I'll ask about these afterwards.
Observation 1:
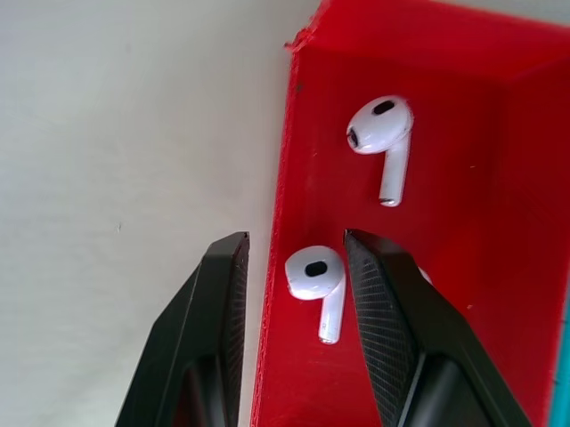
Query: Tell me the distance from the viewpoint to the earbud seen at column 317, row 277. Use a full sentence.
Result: Measured from the camera, the earbud seen at column 317, row 277 is 111 mm away.
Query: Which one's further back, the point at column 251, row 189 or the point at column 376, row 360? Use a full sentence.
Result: In terms of distance to the camera, between the point at column 251, row 189 and the point at column 376, row 360 the larger belongs to the point at column 251, row 189.
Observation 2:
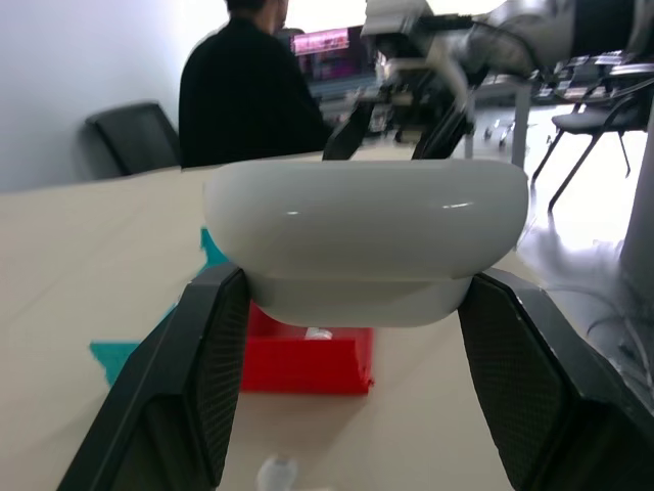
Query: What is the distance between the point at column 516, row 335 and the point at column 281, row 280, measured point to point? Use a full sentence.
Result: Measured in 3D, the distance from the point at column 516, row 335 to the point at column 281, row 280 is 47 mm.
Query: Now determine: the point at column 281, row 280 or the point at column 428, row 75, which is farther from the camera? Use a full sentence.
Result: When the point at column 281, row 280 and the point at column 428, row 75 are compared by camera distance, the farther is the point at column 428, row 75.
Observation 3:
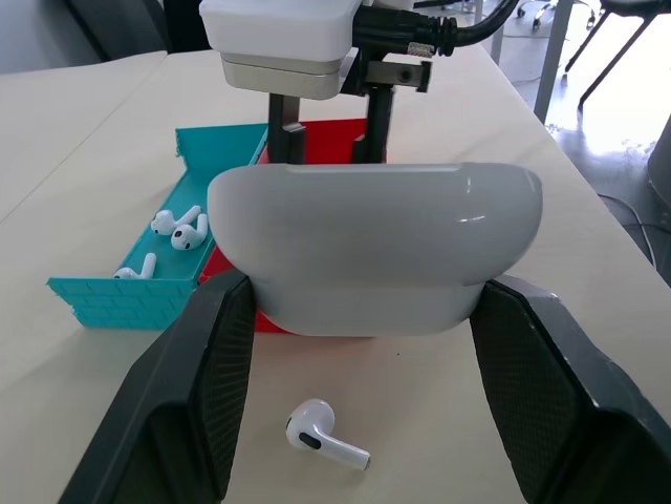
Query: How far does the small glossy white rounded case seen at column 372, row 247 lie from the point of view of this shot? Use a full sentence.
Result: The distance between the lens and the small glossy white rounded case seen at column 372, row 247 is 75 mm.
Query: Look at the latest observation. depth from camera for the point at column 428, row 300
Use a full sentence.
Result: The point at column 428, row 300 appears at a camera distance of 84 mm.
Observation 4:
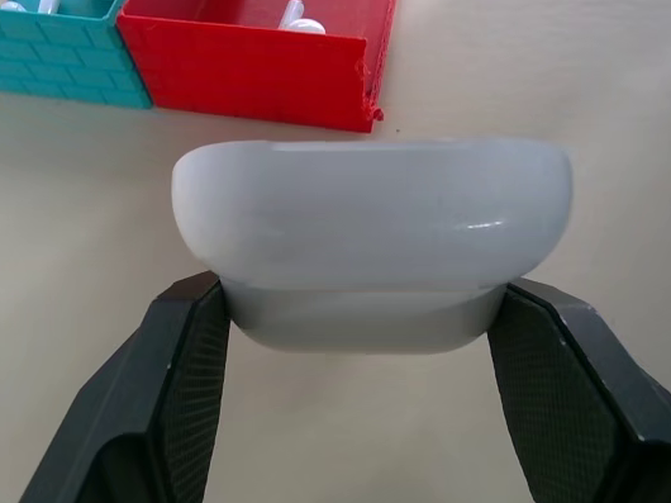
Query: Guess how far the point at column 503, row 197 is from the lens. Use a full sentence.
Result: From the lens, the point at column 503, row 197 is about 71 mm away.
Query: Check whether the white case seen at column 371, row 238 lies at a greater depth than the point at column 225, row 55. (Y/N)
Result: N.
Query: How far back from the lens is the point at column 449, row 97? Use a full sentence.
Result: By my estimate, the point at column 449, row 97 is 211 mm from the camera.
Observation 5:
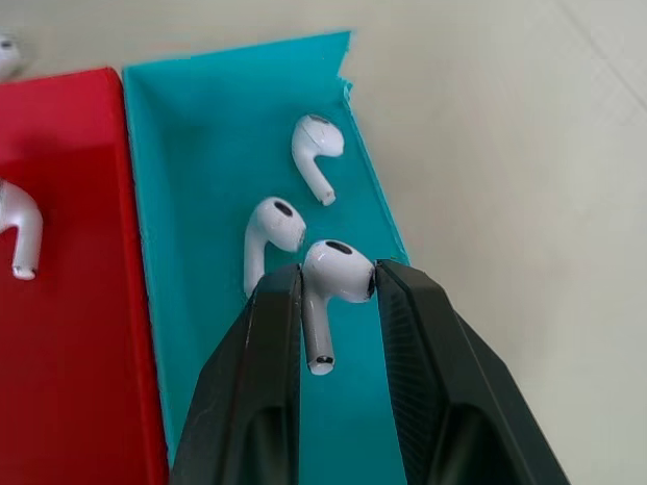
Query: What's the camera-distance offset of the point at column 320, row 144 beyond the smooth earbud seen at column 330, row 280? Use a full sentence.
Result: Seen from the camera, the point at column 320, row 144 lies further off than the smooth earbud seen at column 330, row 280 by about 75 mm.
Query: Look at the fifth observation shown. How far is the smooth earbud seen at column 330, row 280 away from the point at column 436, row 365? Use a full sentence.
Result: The vector from the smooth earbud seen at column 330, row 280 to the point at column 436, row 365 has a length of 39 mm.
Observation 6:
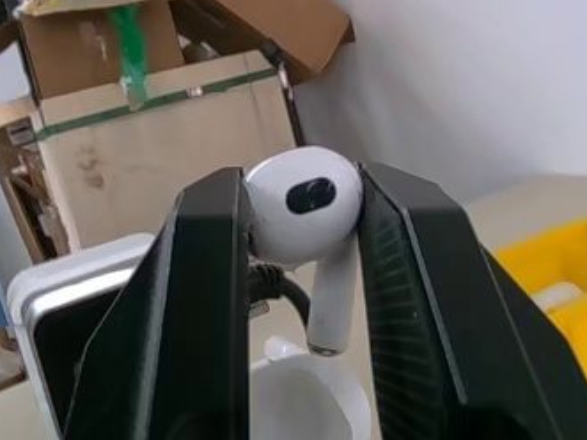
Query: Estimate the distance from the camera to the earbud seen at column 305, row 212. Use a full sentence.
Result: The picture puts the earbud seen at column 305, row 212 at a depth of 96 mm.
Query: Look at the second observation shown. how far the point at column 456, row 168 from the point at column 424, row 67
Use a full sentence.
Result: The point at column 456, row 168 and the point at column 424, row 67 are 247 mm apart.
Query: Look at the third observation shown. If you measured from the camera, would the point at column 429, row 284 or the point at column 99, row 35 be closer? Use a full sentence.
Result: Between the point at column 429, row 284 and the point at column 99, row 35, the lens is nearest to the point at column 429, row 284.
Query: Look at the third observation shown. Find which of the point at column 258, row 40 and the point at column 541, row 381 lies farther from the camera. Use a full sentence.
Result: Of the point at column 258, row 40 and the point at column 541, row 381, the one farther from the camera is the point at column 258, row 40.
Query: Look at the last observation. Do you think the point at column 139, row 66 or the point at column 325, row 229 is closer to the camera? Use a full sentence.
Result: Comparing how far the point at column 139, row 66 and the point at column 325, row 229 are from the camera, the nearer is the point at column 325, row 229.
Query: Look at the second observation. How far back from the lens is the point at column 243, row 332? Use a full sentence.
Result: By my estimate, the point at column 243, row 332 is 92 mm from the camera.
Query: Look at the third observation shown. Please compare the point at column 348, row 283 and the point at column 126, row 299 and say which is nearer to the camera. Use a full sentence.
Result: In the comparison between the point at column 348, row 283 and the point at column 126, row 299, the closer to the camera is the point at column 348, row 283.
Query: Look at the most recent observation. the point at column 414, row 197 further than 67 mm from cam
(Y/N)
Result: Y.
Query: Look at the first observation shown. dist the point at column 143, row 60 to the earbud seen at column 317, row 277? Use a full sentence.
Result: In the real scene, the point at column 143, row 60 and the earbud seen at column 317, row 277 are separated by 96 mm, point to point.
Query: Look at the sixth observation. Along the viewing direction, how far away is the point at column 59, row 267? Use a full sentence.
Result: The point at column 59, row 267 lies at roughly 177 mm from the camera.
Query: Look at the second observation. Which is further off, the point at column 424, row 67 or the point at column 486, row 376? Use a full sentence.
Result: Between the point at column 424, row 67 and the point at column 486, row 376, the one lying at greater depth is the point at column 424, row 67.
